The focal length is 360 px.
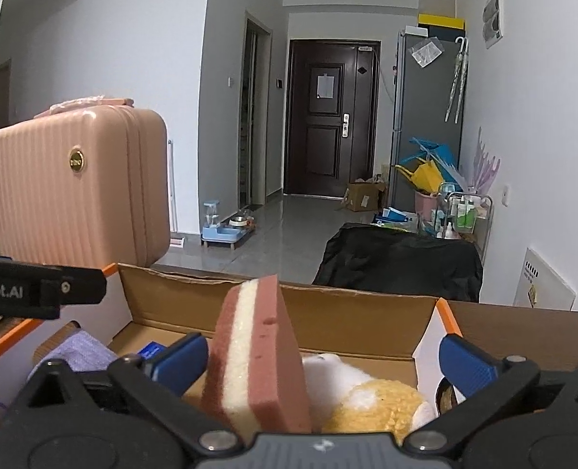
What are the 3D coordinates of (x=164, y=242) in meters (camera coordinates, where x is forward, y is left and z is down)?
(0.494, 0.180, 0.010)

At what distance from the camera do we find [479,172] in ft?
6.344

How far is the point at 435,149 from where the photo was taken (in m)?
2.250

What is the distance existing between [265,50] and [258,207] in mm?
1824

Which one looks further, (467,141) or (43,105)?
(43,105)

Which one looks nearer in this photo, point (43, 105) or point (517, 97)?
point (517, 97)

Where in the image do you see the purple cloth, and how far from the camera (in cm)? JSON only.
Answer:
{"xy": [80, 352], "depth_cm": 24.0}

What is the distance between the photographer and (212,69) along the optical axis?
2.625 meters

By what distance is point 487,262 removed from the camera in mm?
1653

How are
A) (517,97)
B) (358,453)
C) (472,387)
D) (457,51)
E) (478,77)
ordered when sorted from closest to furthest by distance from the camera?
(358,453) < (472,387) < (517,97) < (478,77) < (457,51)

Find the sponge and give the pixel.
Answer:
(257, 347)

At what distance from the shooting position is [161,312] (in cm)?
35.2

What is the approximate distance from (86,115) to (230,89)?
290.7 cm

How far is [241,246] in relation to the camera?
9.781 ft

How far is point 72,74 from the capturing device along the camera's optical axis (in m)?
2.683

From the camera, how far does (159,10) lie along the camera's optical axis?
2.351 meters

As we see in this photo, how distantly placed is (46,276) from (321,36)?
467.4 centimetres

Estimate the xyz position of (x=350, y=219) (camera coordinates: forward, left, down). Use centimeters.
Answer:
(381.8, -65.6, -16.4)

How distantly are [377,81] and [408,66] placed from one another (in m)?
1.753
